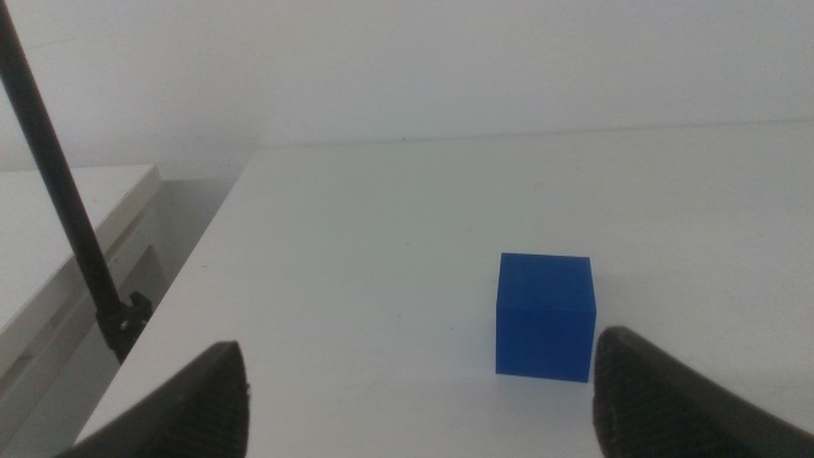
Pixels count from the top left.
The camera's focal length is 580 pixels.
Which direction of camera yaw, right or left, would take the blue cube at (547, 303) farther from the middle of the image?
left

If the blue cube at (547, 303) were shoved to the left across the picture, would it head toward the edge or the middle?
the middle

